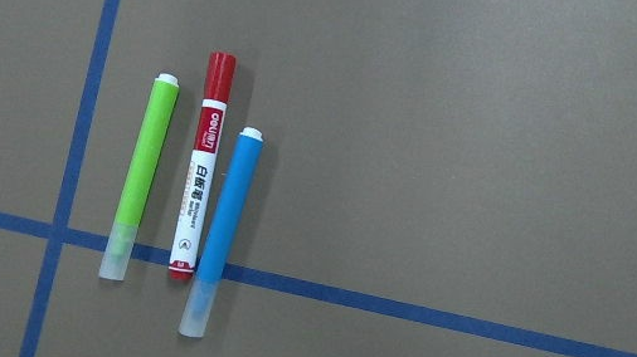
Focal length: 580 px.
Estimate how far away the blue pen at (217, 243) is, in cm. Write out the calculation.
Actual span ≈ 13.3 cm
Endpoints: (189, 335), (254, 129)
Span in pixels = √((254 - 189)² + (335 - 129)²) = 216 px
Depth = focal length · actual span / span in pixels = 580 · 13.3 / 216 = 35.7 cm
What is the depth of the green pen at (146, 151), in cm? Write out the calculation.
Actual span ≈ 13.4 cm
Endpoints: (110, 278), (169, 74)
Span in pixels = √((169 - 110)² + (278 - 74)²) = 212 px
Depth = focal length · actual span / span in pixels = 580 · 13.4 / 212 = 36.7 cm
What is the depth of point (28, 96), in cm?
38.0
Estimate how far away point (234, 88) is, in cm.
37.7
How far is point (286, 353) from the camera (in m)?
0.363
